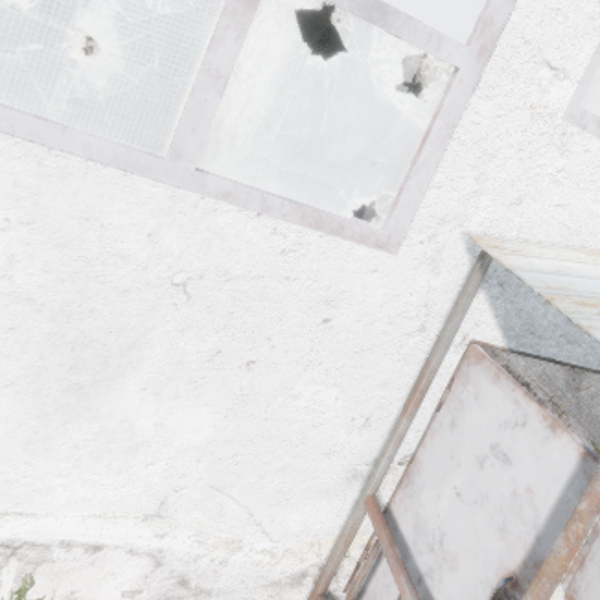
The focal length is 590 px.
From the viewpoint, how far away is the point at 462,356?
406 cm

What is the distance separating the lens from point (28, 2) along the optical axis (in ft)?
58.4

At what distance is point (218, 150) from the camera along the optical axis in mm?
16597

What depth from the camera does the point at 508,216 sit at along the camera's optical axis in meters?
3.61

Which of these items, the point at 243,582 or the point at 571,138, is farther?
the point at 243,582

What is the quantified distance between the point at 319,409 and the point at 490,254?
1.51 m

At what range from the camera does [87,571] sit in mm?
4130

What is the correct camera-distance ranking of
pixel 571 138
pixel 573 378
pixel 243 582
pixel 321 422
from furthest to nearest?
pixel 573 378 > pixel 243 582 > pixel 321 422 > pixel 571 138

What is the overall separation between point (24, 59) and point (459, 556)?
17945 millimetres

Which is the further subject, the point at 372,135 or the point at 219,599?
the point at 372,135

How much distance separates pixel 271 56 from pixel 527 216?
18292 mm

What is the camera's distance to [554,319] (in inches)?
162

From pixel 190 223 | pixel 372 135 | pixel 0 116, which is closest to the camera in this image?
pixel 0 116

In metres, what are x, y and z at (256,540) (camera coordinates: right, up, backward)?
(-0.24, -1.55, -4.37)

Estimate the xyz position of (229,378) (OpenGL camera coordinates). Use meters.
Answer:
(-0.38, -0.42, -3.70)

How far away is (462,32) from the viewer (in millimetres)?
13040

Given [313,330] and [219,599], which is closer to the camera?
[313,330]

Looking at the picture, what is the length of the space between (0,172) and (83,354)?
3.43ft

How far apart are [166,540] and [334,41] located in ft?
63.2

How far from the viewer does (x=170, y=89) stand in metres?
10.2

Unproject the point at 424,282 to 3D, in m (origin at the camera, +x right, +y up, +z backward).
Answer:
(0.80, 0.13, -3.70)

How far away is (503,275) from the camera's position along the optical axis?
3.82 metres

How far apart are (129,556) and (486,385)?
96.5 inches
